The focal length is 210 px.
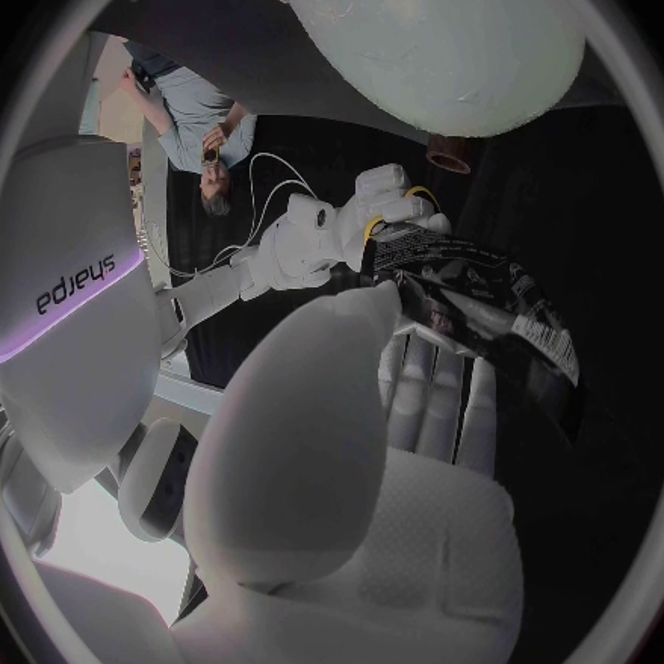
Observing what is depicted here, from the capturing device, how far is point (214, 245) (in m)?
1.182

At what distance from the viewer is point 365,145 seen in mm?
849

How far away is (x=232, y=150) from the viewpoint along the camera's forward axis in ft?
2.794

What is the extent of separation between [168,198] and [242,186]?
1.980 ft

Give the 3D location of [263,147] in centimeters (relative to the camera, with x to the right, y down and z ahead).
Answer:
(-37.0, -80.5, 91.8)

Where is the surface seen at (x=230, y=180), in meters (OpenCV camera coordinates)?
(-0.540, -0.649, 0.914)

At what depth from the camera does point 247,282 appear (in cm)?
54.2

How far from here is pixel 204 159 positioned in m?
0.635

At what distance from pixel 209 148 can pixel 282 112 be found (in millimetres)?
412

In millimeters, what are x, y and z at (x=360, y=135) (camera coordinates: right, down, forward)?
(137, -768, 827)

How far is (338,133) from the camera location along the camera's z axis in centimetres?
84.7

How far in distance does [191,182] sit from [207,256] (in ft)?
1.365

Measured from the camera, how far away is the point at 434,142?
0.266 m

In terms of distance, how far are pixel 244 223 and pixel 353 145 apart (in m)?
0.709

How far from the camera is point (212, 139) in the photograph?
0.624 m

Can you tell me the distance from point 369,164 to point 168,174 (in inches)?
50.27

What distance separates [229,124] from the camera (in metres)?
0.646

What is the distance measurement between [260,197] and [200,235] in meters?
0.492
